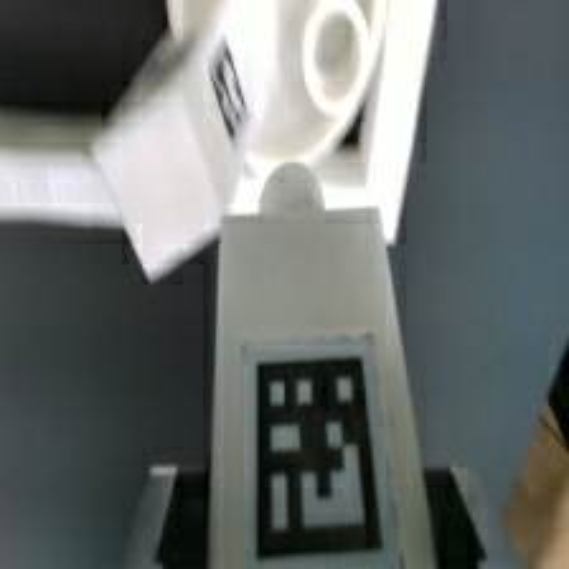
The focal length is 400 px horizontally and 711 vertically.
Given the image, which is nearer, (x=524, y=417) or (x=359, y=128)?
(x=359, y=128)

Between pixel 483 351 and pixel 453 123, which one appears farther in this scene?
pixel 483 351

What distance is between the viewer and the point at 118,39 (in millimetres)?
220

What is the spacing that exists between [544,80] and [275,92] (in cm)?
15.7

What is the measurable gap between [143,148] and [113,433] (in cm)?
21.9

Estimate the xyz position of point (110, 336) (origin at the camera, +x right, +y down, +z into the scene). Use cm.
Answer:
(-12.7, 2.3, 28.7)

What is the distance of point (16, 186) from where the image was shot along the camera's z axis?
215 millimetres

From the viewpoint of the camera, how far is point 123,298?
0.277 meters

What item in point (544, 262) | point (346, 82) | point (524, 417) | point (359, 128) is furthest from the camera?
point (524, 417)

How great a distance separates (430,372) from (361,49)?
0.545ft

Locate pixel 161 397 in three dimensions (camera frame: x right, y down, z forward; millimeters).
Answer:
(-97, 51, 308)

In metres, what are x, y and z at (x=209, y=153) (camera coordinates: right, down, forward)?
(-0.030, -0.027, 0.150)

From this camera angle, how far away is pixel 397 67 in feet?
0.647

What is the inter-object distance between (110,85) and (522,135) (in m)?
0.244

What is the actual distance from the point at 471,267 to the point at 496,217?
0.025 m

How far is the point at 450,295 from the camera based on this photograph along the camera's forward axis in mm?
283

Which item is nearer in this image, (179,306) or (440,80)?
(440,80)

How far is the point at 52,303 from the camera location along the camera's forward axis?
0.277m

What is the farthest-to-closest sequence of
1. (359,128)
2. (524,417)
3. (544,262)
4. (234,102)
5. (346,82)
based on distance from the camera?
(524,417), (544,262), (359,128), (346,82), (234,102)

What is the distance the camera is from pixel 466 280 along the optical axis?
0.915 feet

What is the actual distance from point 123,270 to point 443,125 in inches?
8.30

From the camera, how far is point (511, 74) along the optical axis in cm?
23.2

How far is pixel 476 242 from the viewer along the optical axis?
10.58 inches
